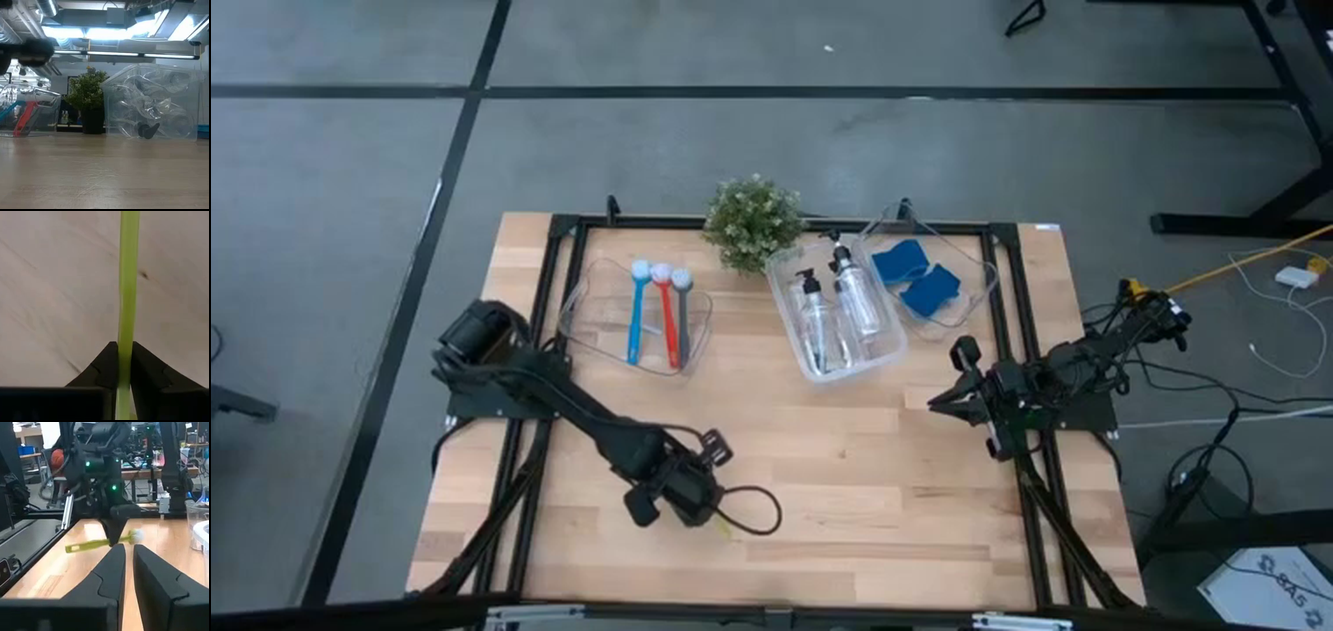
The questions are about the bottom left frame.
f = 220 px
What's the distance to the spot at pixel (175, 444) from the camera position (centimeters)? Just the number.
64.3
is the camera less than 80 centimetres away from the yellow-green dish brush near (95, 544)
yes
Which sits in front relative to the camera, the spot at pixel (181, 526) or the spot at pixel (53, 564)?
spot at pixel (53, 564)
